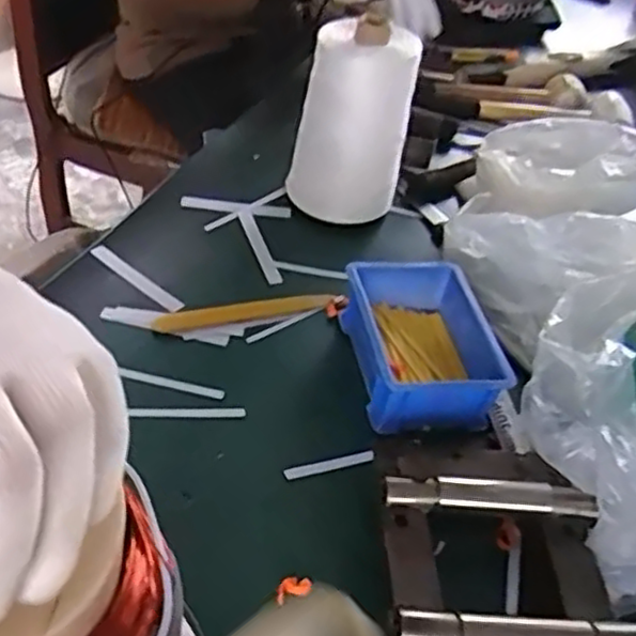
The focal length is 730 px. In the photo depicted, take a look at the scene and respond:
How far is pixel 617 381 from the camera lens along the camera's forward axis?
41.9cm

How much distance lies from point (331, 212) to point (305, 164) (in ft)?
0.171

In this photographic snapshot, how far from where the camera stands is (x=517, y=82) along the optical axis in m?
1.002

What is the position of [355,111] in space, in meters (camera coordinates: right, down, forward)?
(0.029, -0.179, 0.701)

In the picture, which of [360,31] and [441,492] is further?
[360,31]

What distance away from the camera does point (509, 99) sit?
94.0cm

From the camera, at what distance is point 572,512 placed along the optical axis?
0.476 metres

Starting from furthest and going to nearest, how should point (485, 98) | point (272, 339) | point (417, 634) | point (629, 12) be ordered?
point (629, 12) > point (485, 98) > point (272, 339) > point (417, 634)

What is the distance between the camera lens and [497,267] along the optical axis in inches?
24.92

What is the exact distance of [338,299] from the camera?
2.169 ft

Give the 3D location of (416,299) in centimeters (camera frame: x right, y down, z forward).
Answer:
(7.9, -1.1, 63.6)

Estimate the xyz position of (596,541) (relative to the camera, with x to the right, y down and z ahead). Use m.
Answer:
(0.173, 0.142, 0.473)

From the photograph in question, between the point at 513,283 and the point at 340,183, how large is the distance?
0.648 ft

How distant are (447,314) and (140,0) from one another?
2.914 feet

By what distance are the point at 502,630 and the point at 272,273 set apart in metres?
0.386

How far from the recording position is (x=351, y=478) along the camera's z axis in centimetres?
49.9

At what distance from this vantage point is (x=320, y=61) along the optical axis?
68.9 cm

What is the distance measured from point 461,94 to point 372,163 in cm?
30.3

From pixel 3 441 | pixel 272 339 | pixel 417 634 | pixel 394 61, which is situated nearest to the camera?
pixel 3 441

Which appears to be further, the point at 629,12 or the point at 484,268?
the point at 629,12

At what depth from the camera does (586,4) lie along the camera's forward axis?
129.6cm

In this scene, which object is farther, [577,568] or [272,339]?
[272,339]

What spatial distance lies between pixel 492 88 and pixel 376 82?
319 millimetres
